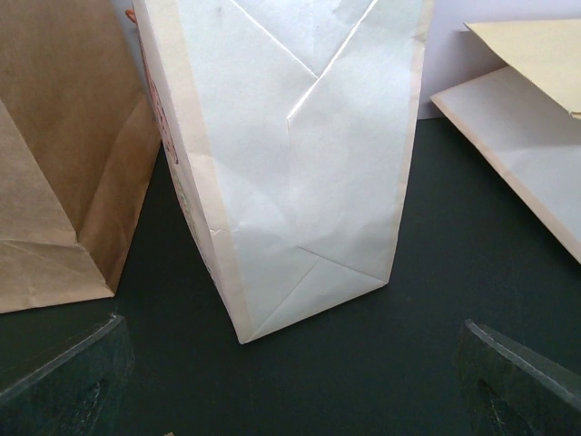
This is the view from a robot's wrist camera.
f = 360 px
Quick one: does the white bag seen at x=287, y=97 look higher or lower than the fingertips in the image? In the image, the white bag seen at x=287, y=97 appears higher than the fingertips.
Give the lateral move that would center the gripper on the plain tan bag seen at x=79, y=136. About 15.0 centimetres to the left.
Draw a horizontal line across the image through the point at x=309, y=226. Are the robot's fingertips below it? Yes.
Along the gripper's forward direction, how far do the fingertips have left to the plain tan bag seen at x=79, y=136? Still 17.0 centimetres.
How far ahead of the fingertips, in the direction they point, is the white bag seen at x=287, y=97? 7.5 centimetres in the pointing direction.
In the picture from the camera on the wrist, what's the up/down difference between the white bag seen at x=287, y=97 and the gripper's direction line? 5.4 centimetres up relative to the gripper axis.
